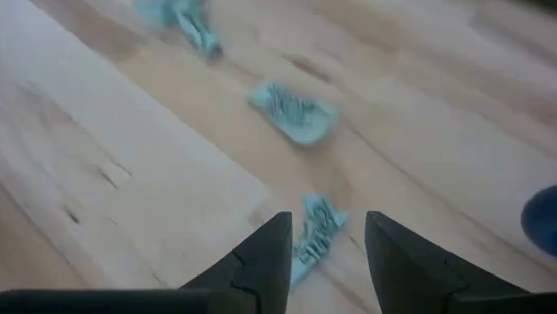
Operator: Looking at this photo, what's the depth of the spot at pixel [118, 119]?
A. 218 millimeters B. 119 millimeters
Robot: A. 218 millimeters
Operator: What's nearer the camera in this picture, the spot at pixel [262, 57] or the spot at pixel [227, 264]?
A. the spot at pixel [227, 264] B. the spot at pixel [262, 57]
Robot: A. the spot at pixel [227, 264]
Operator: How far from the camera would you say the spot at pixel [418, 27] is?
A. 231 millimeters B. 142 millimeters C. 54 millimeters D. 88 millimeters
Robot: A. 231 millimeters
Operator: How far back from the lens is the spot at pixel [205, 288]?
A. 24 millimeters B. 38 millimeters C. 58 millimeters D. 90 millimeters
Robot: C. 58 millimeters
Operator: What's the z-distance of the spot at pixel [445, 4] from the camera?
A. 50 millimeters B. 239 millimeters C. 109 millimeters
Robot: B. 239 millimeters
Operator: what depth is the spot at pixel [491, 90] at
A. 200 millimeters B. 123 millimeters
Robot: A. 200 millimeters
Operator: The spot at pixel [205, 288] is how far from the spot at pixel [227, 264]? No need to be exact.
Robot: 11 millimeters
